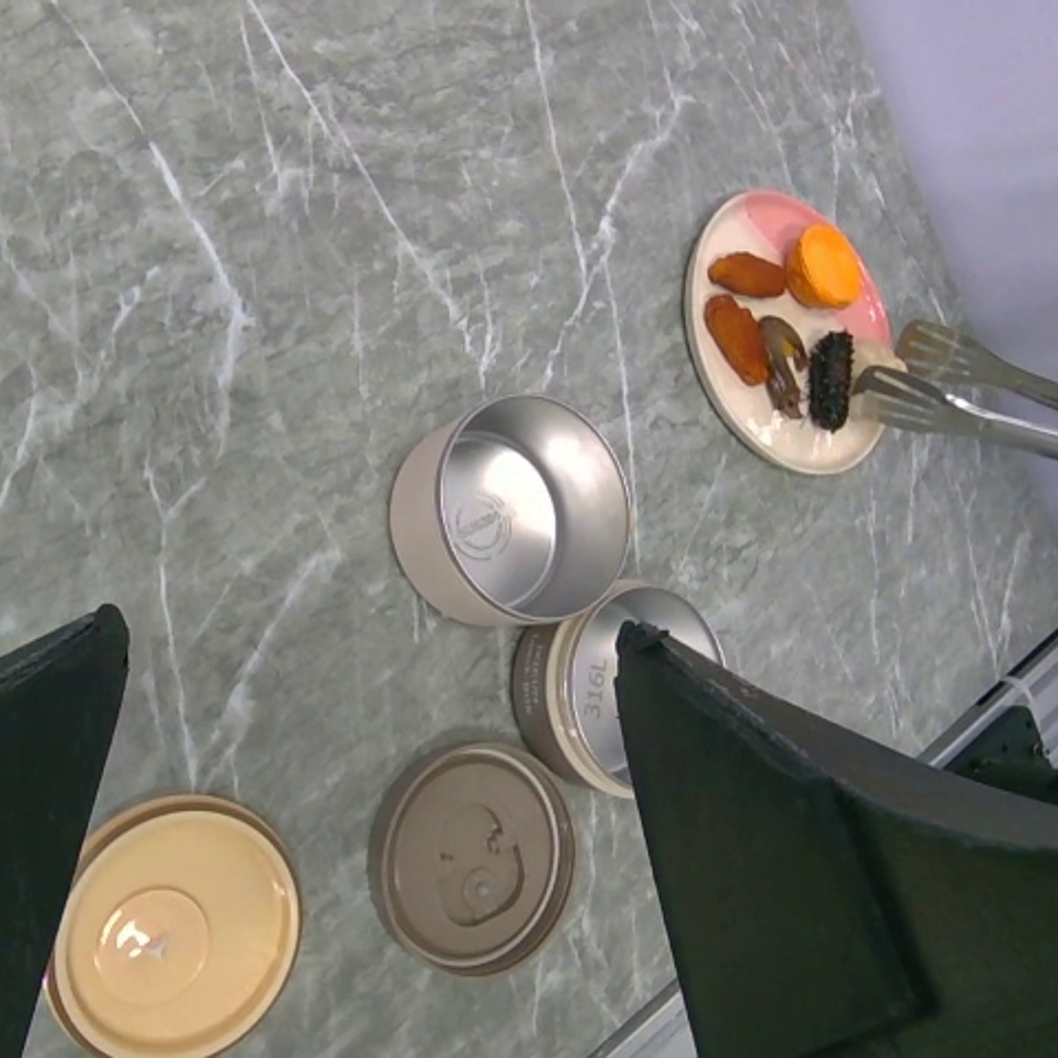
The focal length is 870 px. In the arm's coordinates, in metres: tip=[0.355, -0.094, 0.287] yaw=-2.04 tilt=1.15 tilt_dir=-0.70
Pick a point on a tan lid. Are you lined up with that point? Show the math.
Tan lid: pixel (177, 935)
Where the gripper would land if lowered straight down: (125, 685)
Offset right in the picture ≈ 0.028 m
Offset up in the picture ≈ -0.107 m
Picture right, in the arm's axes = (cos(yaw), sin(yaw)) = (cos(-2.04), sin(-2.04)) = (-0.452, -0.892)
Picture up, in the arm's axes = (-sin(yaw), cos(yaw)) = (0.892, -0.452)
Move = offset right · picture right + offset up · picture up = 0.028 · (-0.452, -0.892) + (-0.107) · (0.892, -0.452) = (-0.108, 0.023) m
New position = tip + move = (0.355, -0.094) + (-0.108, 0.023) = (0.247, -0.071) m
Length of the move = √((-0.108)² + 0.023²) = 0.110 m
Lined up (within 0.02 m)? 0.110 ≥ 0.02, so no
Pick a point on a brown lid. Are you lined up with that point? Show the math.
Brown lid: pixel (472, 849)
Where the gripper would land if lowered straight down: (125, 685)
Offset right in the picture ≈ 0.181 m
Offset up in the picture ≈ -0.080 m
Picture right, in the arm's axes = (cos(yaw), sin(yaw)) = (cos(-2.04), sin(-2.04)) = (-0.452, -0.892)
Picture up, in the arm's axes = (-sin(yaw), cos(yaw)) = (0.892, -0.452)
Move = offset right · picture right + offset up · picture up = 0.181 · (-0.452, -0.892) + (-0.080) · (0.892, -0.452) = (-0.153, -0.125) m
New position = tip + move = (0.355, -0.094) + (-0.153, -0.125) = (0.202, -0.219) m
Length of the move = √((-0.153)² + (-0.125)²) = 0.198 m
Lined up (within 0.02 m)? 0.198 ≥ 0.02, so no
